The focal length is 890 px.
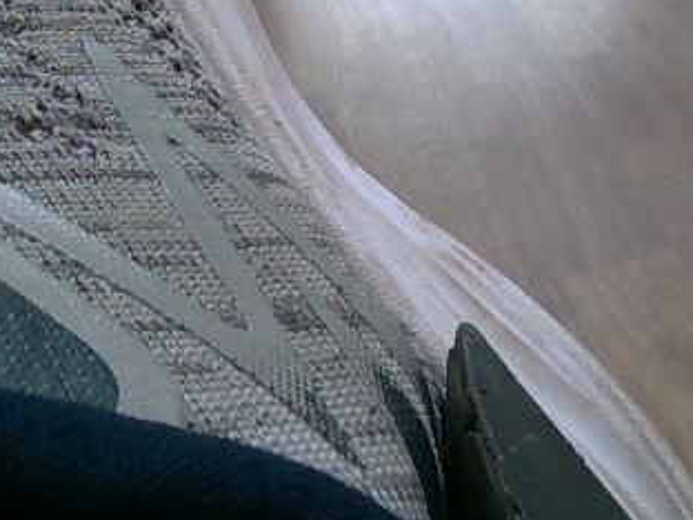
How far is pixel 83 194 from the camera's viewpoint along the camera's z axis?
81mm

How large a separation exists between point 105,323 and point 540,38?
90.1 cm

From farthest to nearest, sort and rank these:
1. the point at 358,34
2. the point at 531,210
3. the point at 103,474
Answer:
1. the point at 358,34
2. the point at 531,210
3. the point at 103,474

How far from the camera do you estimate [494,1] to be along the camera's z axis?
37.98 inches

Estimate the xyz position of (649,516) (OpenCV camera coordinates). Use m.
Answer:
(0.044, 0.037, 0.133)

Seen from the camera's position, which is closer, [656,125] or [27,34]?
[27,34]

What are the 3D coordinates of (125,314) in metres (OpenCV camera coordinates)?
(-0.018, 0.004, 0.072)

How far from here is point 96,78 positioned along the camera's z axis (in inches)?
3.75

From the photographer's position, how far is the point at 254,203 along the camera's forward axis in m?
0.091

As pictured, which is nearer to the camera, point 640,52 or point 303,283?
point 303,283

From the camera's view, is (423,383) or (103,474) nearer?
(103,474)

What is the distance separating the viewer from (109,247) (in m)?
0.077

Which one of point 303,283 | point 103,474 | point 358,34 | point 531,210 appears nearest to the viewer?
point 103,474

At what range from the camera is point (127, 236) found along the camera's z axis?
0.258 ft

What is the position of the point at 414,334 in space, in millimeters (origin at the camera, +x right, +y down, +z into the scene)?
(7, 7, 93)

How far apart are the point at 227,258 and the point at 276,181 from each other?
0.018 meters

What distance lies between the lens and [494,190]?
0.786m

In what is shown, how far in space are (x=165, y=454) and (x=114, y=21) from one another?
0.062m

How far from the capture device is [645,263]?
0.726 metres

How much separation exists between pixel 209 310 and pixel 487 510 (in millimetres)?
29

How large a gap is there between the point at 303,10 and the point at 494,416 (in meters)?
0.956

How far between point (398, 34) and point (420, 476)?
905 millimetres

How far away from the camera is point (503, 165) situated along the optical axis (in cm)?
80.3
